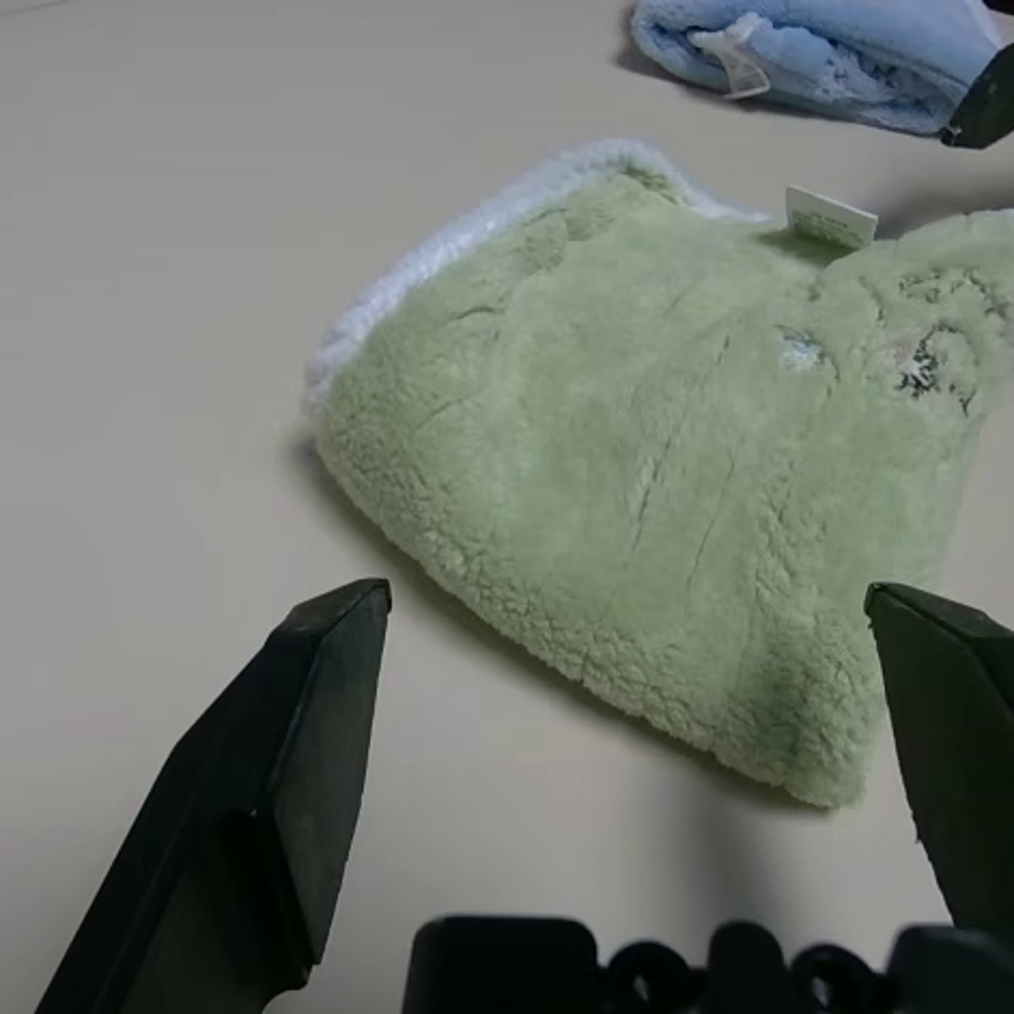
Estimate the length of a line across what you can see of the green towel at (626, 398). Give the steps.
Physical size ≈ 13.3 cm
Edges: (363, 301), (953, 519)
Apparent size = √((953 − 363)² + (519 − 301)²) = 629 px
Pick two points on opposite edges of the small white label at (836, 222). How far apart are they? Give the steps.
Physical size ≈ 2.3 cm
Edges: (789, 207), (873, 235)
Apparent size = √((873 − 789)² + (235 − 207)²) = 89 px
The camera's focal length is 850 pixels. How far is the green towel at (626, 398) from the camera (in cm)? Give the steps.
Depth = focal length × physical size ÷ apparent size = 850 × 13.3 ÷ 629 = 18.0 cm
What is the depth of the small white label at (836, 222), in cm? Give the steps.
Depth = focal length × physical size ÷ apparent size = 850 × 2.3 ÷ 89 = 22.0 cm
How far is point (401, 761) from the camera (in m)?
0.153
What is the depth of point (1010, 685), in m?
0.087
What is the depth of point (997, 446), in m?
0.250
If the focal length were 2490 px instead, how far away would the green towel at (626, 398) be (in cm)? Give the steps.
Depth = focal length × physical size ÷ apparent size = 2490 × 13.3 ÷ 629 = 52.7 cm
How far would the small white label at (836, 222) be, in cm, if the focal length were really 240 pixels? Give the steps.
Depth = focal length × physical size ÷ apparent size = 240 × 2.3 ÷ 89 = 6.2 cm
